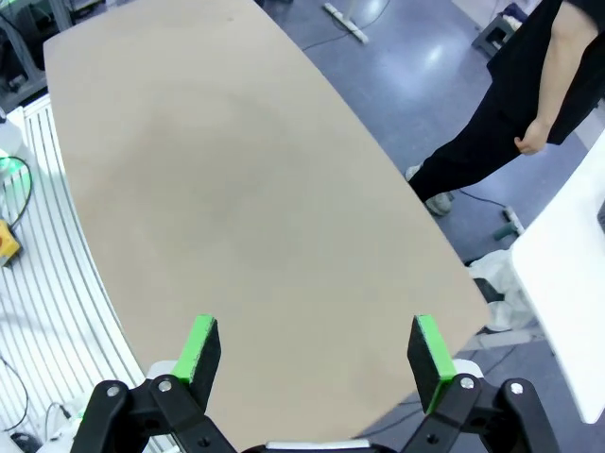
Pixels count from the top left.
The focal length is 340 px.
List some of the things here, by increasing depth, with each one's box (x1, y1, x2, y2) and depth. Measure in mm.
1. white table: [511, 133, 605, 424]; 705 mm
2. white plastic bag: [468, 250, 534, 331]; 1091 mm
3. gray stool: [472, 15, 515, 58]; 2381 mm

